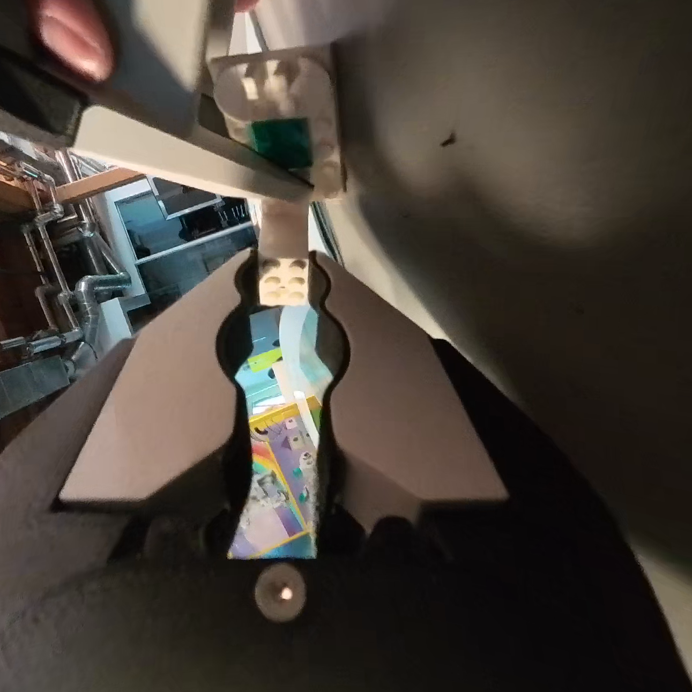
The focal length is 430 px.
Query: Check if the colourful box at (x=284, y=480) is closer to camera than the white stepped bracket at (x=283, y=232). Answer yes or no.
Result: No.
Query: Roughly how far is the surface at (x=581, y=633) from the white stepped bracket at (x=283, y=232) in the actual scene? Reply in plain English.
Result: I'd say 11.4 cm.
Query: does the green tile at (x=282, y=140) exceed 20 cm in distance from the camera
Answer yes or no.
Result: No.
